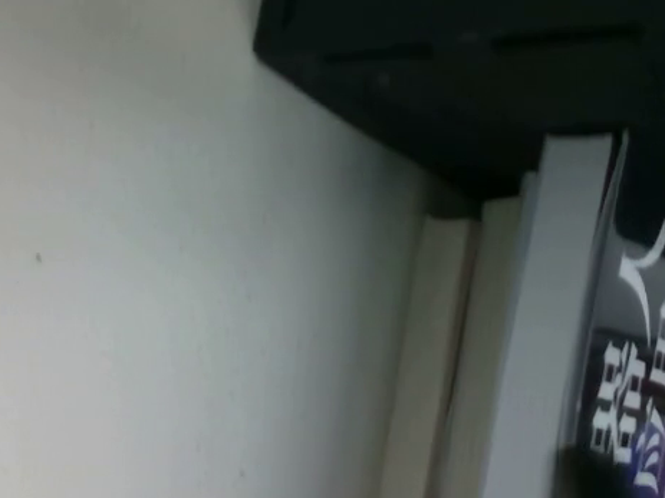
Query: Could you work out the distance between the spot at pixel (x=325, y=223) and the spot at pixel (x=555, y=197), in millimetres? Answer in JSON.
Result: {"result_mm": 60}
Query: If I'm looking through this camera, how far away is the spot at pixel (x=400, y=425), in millimetres? Answer in JSON.
Result: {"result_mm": 261}
Query: If I'm looking through this camera, how far away is the spot at pixel (x=16, y=25), in millimetres? Answer in JSON.
Result: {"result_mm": 156}
Query: Depth to the spot at pixel (x=7, y=76), please. [millimetres] Answer in JSON.
Result: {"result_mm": 155}
Query: For the log: distance between the spot at pixel (x=400, y=425) and the spot at pixel (x=16, y=25), in millimetres? Answer in JSON.
Result: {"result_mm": 158}
Query: For this image, is the spot at pixel (x=552, y=167) less than 490 millimetres away from the camera? Answer in JSON.
Result: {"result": true}
Query: Depth estimate for the spot at pixel (x=555, y=197), please. [millimetres] Answer in JSON.
Result: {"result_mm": 208}
